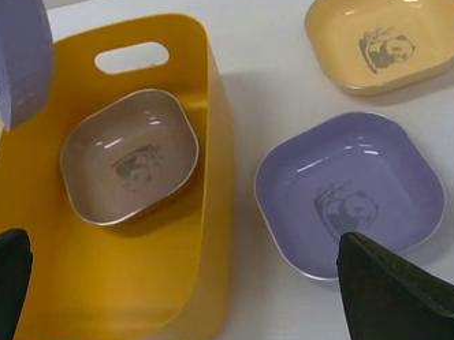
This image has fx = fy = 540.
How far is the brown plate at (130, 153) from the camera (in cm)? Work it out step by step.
Real size ≈ 14.6 cm
Edges: (67, 191), (190, 123)
Size in the image = √((190 − 67)² + (191 − 123)²) = 141 px
Depth = focal length × real size / size in the image = 540 × 14.6 / 141 = 55.9 cm
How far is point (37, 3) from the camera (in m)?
0.334
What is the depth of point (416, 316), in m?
0.095
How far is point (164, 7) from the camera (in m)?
0.697
